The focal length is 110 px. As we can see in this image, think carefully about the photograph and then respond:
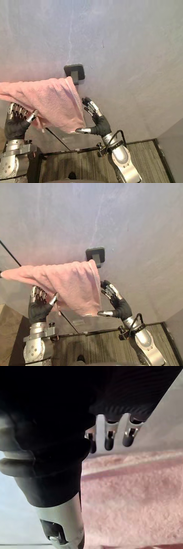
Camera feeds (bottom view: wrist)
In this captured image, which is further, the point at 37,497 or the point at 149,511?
the point at 149,511

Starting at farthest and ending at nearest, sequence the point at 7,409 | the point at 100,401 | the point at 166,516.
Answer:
1. the point at 166,516
2. the point at 100,401
3. the point at 7,409

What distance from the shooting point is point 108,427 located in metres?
0.155

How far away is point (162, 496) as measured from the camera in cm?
20.2

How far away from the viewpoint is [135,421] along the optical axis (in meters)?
0.140

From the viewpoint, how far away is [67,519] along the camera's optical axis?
0.255 feet

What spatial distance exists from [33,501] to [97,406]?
65 mm

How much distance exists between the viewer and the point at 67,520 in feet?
0.257

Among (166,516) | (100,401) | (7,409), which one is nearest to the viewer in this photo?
(7,409)

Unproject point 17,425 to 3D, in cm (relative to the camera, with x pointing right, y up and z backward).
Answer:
(-2.7, 1.2, -4.6)

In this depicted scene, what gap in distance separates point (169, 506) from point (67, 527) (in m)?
0.204

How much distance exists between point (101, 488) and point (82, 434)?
6.80 inches

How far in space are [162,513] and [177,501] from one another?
0.116 feet

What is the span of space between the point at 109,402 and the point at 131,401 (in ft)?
0.046

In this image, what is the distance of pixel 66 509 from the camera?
0.246ft

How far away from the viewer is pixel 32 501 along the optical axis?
2.75 inches

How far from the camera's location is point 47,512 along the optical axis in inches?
2.84

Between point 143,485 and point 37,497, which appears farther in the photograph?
point 143,485

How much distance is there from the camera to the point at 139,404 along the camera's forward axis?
76 mm

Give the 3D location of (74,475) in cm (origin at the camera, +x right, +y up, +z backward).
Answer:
(-1.0, -1.1, -6.9)

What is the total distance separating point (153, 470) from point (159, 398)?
15.3cm

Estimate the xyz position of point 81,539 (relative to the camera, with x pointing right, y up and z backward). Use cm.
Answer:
(-0.8, -6.9, -9.6)

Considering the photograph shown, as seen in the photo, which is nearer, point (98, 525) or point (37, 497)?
point (37, 497)
